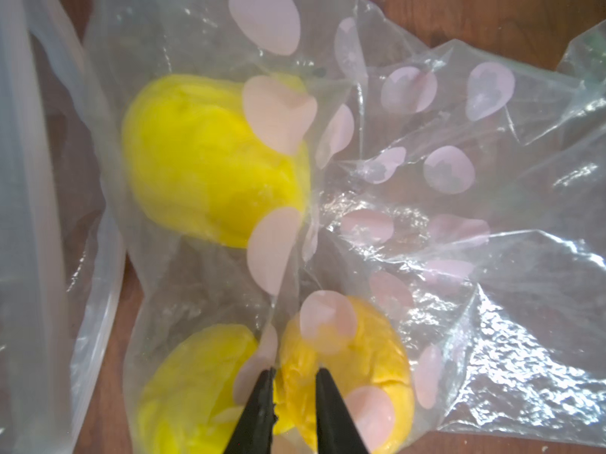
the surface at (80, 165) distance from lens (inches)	4.7
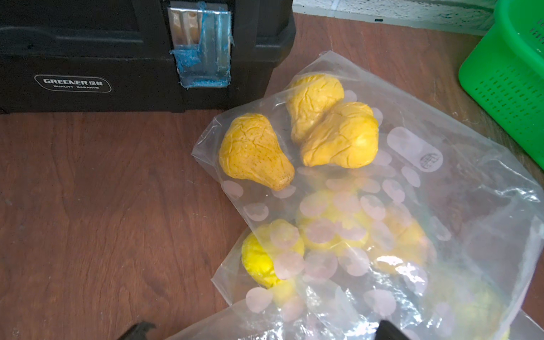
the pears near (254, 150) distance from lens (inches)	9.5
